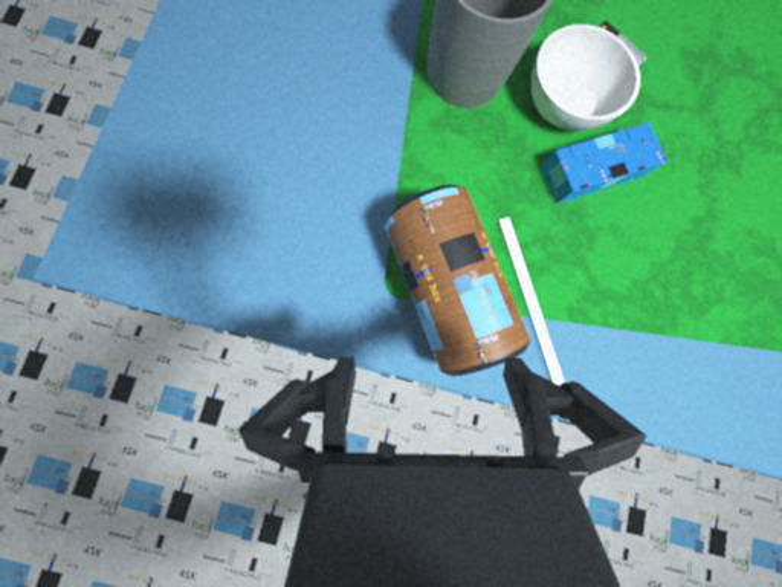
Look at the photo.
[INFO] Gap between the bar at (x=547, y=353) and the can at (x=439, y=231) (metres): 0.033
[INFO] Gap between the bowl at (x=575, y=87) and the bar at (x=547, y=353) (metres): 0.089
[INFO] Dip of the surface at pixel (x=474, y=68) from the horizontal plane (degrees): 88
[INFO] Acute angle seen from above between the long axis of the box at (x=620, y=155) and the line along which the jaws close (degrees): 19
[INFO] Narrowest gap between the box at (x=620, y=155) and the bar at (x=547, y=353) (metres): 0.047
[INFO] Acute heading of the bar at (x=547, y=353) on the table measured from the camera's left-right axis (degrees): 75
